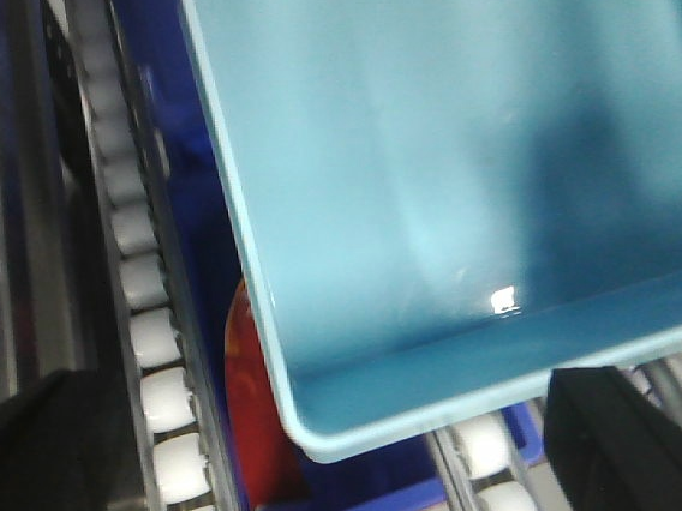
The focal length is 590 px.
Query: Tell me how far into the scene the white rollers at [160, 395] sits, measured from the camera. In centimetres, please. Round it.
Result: roughly 31 cm
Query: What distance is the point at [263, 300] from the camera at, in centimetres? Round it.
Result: roughly 20 cm
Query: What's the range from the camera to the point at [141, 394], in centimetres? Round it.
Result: roughly 31 cm
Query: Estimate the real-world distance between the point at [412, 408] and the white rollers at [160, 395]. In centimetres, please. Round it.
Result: roughly 16 cm
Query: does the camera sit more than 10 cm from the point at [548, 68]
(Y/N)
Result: Y
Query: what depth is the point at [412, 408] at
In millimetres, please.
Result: roughly 206 mm
